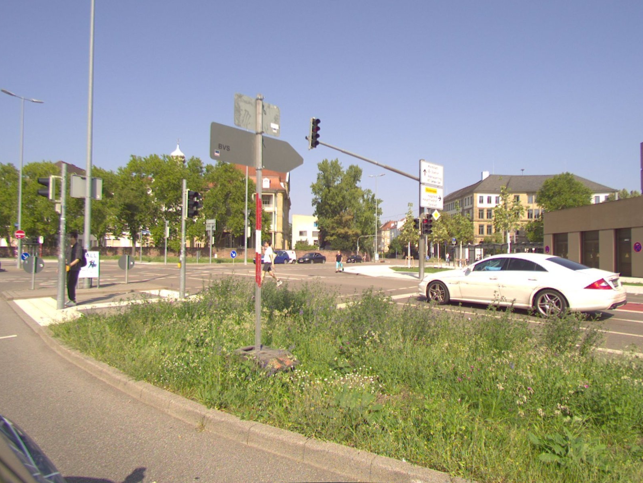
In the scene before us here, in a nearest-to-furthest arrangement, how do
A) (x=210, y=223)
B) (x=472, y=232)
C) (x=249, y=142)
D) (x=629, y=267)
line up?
1. (x=249, y=142)
2. (x=629, y=267)
3. (x=472, y=232)
4. (x=210, y=223)

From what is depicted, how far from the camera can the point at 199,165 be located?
76.2 m

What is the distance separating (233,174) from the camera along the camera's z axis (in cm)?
7434

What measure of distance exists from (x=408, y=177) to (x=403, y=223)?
16538mm

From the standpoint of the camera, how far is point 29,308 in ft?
34.0

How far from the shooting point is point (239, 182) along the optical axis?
7791cm

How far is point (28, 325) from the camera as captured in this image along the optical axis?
318 inches

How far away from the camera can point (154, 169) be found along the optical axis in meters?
70.6

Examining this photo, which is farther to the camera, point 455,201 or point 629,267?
point 455,201

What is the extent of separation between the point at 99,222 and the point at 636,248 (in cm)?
7612

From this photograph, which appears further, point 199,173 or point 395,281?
point 199,173

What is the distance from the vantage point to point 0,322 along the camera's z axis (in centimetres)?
847

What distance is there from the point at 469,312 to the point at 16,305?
38.6ft

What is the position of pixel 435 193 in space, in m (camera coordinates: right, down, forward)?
(6.15, -2.50, 21.34)

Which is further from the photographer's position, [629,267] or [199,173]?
[199,173]

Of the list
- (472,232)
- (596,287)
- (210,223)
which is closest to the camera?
(596,287)

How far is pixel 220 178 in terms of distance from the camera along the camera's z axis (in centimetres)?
7246

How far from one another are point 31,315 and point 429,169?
58.9 feet

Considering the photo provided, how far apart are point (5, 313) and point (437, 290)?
1057 centimetres

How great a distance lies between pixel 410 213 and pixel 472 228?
7175 mm

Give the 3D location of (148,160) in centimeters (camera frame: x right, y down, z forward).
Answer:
(-3238, -1468, 7638)

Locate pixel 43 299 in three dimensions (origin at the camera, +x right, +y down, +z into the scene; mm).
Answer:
(-8215, 1661, 12190)

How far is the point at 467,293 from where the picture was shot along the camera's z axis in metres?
10.0
